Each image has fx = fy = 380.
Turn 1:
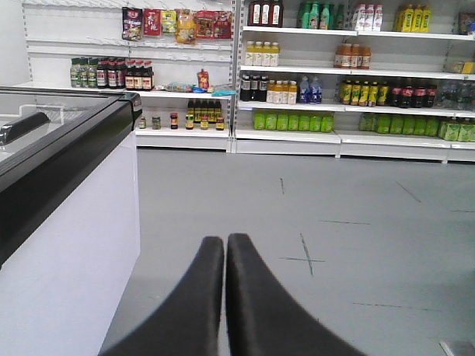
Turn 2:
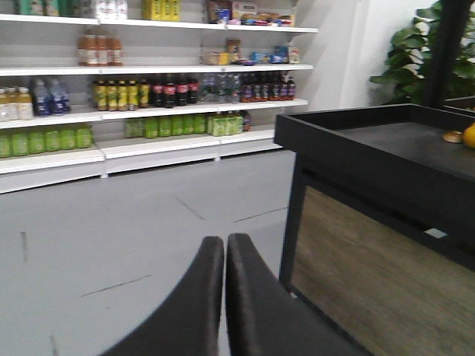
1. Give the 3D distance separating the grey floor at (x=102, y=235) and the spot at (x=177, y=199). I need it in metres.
0.72 m
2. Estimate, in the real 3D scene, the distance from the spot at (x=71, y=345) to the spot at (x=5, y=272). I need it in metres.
0.56 m
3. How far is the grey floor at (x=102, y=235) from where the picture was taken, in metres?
1.92 m
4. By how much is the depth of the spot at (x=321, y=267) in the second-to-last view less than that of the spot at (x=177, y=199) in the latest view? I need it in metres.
0.83 m
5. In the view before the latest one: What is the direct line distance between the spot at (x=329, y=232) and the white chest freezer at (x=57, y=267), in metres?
1.63 m
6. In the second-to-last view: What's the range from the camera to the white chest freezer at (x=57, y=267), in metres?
0.60 m
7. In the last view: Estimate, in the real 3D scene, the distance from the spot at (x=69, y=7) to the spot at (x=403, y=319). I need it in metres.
2.49 m
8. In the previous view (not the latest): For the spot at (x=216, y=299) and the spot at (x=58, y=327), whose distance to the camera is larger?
the spot at (x=58, y=327)
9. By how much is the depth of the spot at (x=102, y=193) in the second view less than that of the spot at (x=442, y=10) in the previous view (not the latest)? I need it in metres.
0.77 m
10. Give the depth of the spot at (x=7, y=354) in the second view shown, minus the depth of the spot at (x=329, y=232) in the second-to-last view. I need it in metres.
-0.81 m
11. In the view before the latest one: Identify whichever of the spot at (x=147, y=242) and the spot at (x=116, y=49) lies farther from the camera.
the spot at (x=116, y=49)
